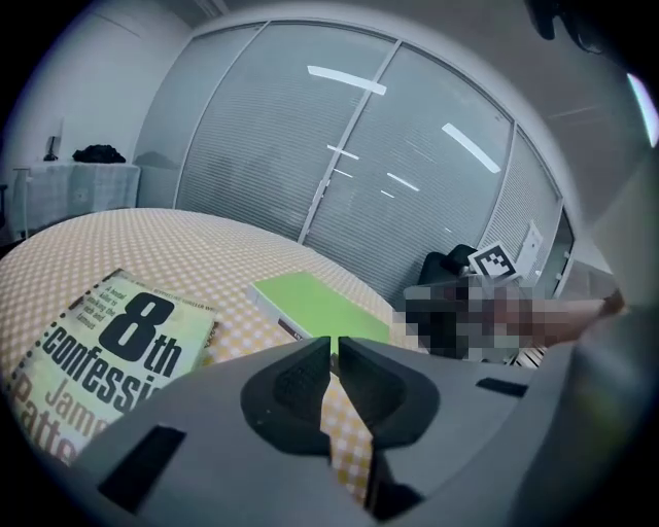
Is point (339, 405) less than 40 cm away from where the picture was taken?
yes
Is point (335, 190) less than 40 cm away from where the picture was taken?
no
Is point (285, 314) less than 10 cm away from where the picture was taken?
no
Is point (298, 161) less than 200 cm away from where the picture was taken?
yes
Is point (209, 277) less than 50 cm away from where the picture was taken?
yes
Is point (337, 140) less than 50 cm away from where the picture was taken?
no
